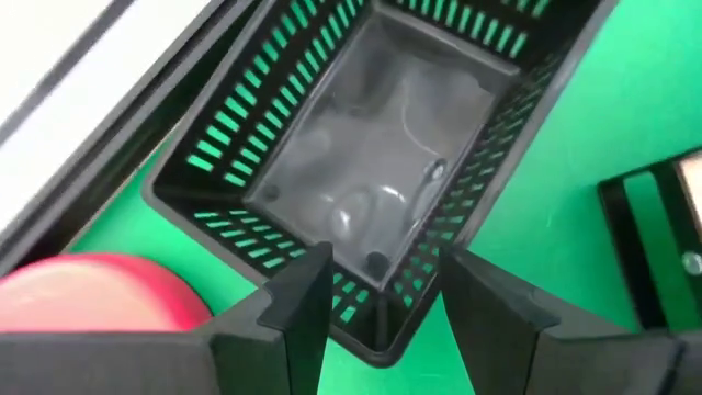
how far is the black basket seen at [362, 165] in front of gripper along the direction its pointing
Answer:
7.3 centimetres
